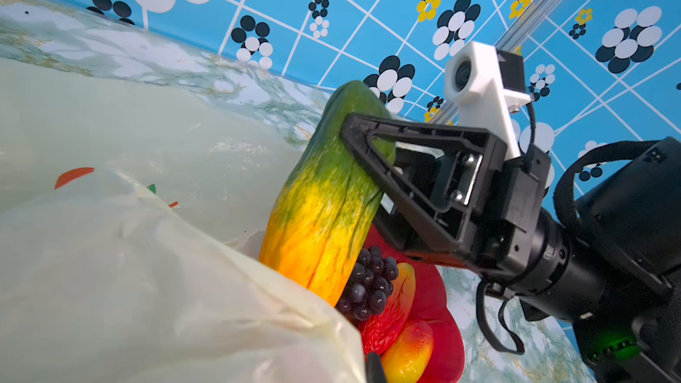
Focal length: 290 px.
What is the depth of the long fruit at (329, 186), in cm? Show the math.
Real span ≈ 5.0 cm
Endpoints: (292, 171), (379, 206)
Span in the image = √((379 − 292)² + (206 − 171)²) = 94 px
Depth = focal length × real span ÷ span in the image = 290 × 5.0 ÷ 94 = 15.4 cm
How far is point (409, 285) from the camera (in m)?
0.358
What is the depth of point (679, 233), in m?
0.151
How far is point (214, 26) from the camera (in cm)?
48.1
